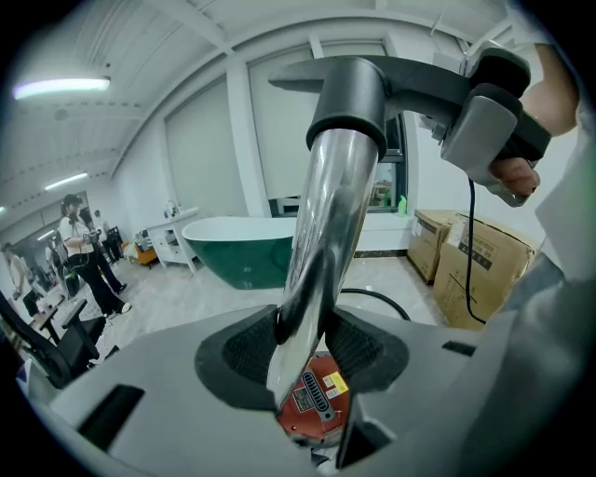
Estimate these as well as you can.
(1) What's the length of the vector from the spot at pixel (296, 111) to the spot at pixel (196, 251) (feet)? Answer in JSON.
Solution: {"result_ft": 5.6}
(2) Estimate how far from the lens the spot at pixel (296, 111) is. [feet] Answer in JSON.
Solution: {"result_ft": 4.0}
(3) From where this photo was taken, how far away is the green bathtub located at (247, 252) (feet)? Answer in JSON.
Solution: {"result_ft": 3.3}
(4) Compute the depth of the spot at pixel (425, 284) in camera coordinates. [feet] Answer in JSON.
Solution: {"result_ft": 3.1}
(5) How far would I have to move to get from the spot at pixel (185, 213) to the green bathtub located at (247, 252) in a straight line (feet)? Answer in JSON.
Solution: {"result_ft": 4.2}
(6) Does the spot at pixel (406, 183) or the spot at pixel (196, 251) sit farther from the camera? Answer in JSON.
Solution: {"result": "spot at pixel (406, 183)"}
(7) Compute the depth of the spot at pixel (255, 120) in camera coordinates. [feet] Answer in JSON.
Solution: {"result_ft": 4.3}
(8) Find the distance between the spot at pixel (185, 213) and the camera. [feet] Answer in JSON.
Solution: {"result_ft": 5.0}
